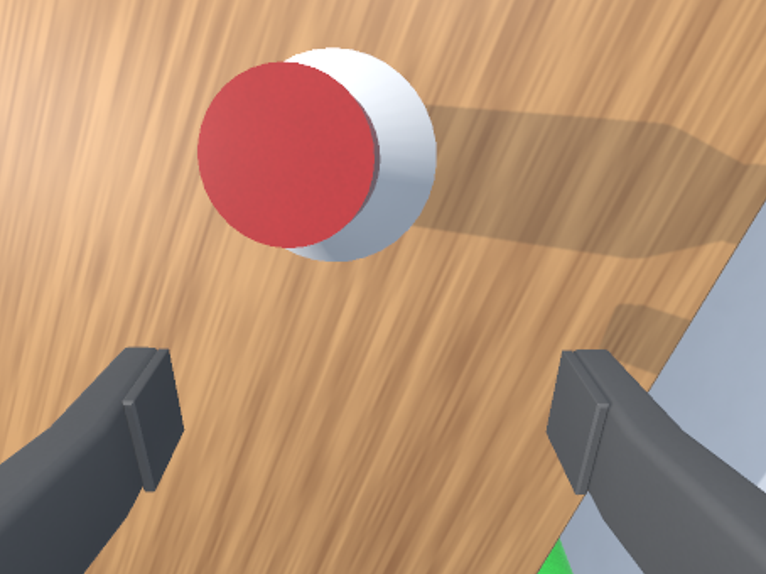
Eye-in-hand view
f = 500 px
Query: Need the left-right offset of the bottle wrt the fingertips. I need it in centimeters.
Result: About 0.8 cm to the left, I think.
Query: I need the distance from the fingertips to the point at (722, 88). I need it in centimeters.
Result: Distance is 20.6 cm.
Query: Work out how far left or right the point at (404, 254) is from the claw. I need it in centimeters.
Result: Probably 1.9 cm to the right.
Query: State the up/down offset of the bottle from the gripper's pointing line in the gripper's own frame. I need it in centimeters.
Result: 5.5 cm up in the tool frame.
Query: How far must I push the gripper forward so the fingertips line up with the point at (404, 254)? I need it in centimeters.
Result: Estimated 13.0 cm.
